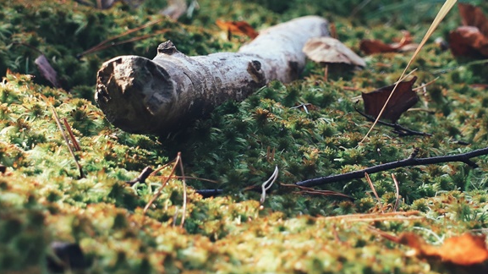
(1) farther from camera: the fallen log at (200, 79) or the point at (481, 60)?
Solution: The point at (481, 60)
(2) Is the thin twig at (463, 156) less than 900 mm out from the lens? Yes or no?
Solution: Yes
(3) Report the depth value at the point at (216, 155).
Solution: 582 mm
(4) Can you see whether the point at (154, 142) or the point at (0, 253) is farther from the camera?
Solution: The point at (154, 142)
